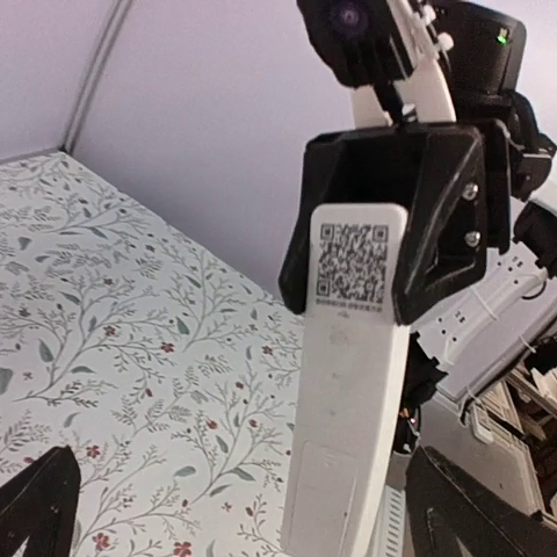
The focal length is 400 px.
Say whether the arm needs to shift left or right to align with the remote control seen at 352,384.
A: left
B: right
B: right
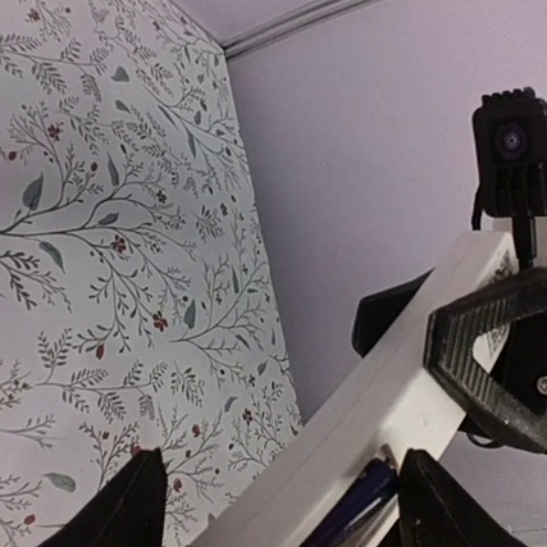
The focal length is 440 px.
Say whether the arm needs to shift left or right to align with the dark battery seen at 351,513.
A: right
B: left
A: right
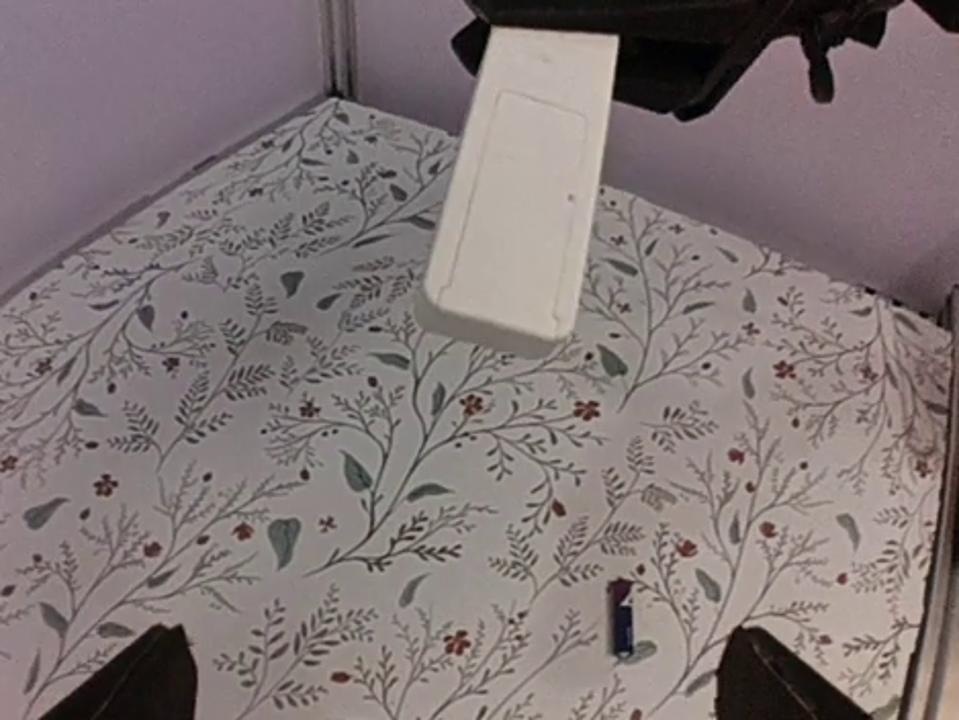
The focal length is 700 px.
Say whether the arm needs to shift left or right to align with the remote.
A: right
B: left
A: right
